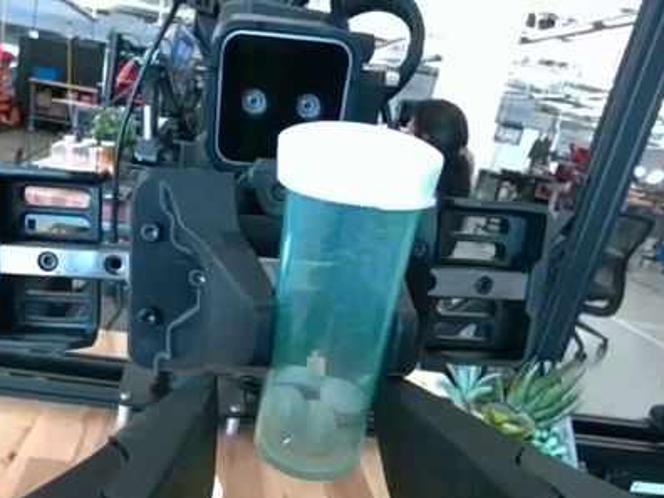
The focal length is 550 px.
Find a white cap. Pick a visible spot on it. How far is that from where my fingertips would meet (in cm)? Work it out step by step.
Where the fingertips would meet: pixel (307, 401), depth ≈ 11.0 cm
White cap: pixel (356, 165), depth ≈ 8.7 cm
Forward = object depth - fingertip depth = 8.7 - 11.0 = -2.3 cm
Right of the fingertips ≈ 0.6 cm
Down from the fingertips ≈ -4.2 cm
Total distance = √(forward² + right² + down²) = √((-2.3)² + 0.6² + (-4.2)²) = 4.8 cm
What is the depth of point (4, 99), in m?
4.50
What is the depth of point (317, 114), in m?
0.20
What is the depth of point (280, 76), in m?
0.19
